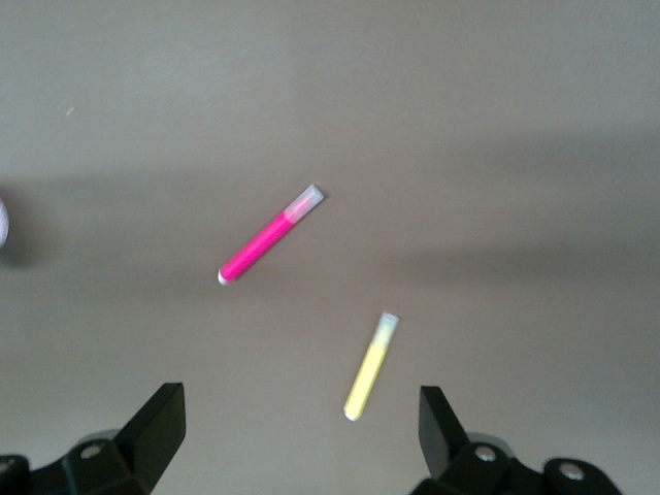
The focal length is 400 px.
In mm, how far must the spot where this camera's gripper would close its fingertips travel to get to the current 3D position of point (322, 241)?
218

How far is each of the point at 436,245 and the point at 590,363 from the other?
0.624ft

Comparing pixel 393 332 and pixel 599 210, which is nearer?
pixel 599 210

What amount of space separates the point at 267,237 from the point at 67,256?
223 mm

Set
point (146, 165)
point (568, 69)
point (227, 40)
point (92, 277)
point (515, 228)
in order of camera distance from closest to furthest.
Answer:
point (568, 69)
point (227, 40)
point (515, 228)
point (146, 165)
point (92, 277)

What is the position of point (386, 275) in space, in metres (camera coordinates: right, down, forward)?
(0.050, 0.025, 0.375)

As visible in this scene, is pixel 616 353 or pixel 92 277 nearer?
pixel 616 353

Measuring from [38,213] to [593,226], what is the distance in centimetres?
52.4

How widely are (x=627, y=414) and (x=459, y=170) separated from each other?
0.30 meters

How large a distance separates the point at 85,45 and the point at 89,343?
1.015 ft

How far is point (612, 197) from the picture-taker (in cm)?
32.5

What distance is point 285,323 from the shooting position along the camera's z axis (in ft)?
1.33

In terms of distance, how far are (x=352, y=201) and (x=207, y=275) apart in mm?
164

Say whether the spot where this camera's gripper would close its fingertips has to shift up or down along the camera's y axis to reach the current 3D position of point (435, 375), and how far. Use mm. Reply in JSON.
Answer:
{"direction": "down", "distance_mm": 69}

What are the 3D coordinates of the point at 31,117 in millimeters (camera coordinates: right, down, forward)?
(-280, -123, 367)

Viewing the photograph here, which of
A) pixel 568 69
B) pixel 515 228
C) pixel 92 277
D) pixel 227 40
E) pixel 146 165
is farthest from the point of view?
pixel 92 277

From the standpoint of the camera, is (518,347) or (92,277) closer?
(518,347)

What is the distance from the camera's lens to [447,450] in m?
0.11

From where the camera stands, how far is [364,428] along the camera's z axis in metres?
0.44

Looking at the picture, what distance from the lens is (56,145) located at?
0.37 m

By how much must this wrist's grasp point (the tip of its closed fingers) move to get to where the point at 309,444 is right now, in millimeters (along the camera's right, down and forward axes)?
(-15, 166, 294)

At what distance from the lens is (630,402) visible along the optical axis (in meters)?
0.39

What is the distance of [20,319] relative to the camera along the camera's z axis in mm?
451

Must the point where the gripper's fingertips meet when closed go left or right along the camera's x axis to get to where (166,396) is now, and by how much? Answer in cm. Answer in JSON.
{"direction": "left", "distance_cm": 4.6}

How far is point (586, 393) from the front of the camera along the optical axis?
389 millimetres

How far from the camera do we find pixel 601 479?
0.309 feet

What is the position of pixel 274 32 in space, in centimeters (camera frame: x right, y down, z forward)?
(-4.6, -17.3, 31.6)
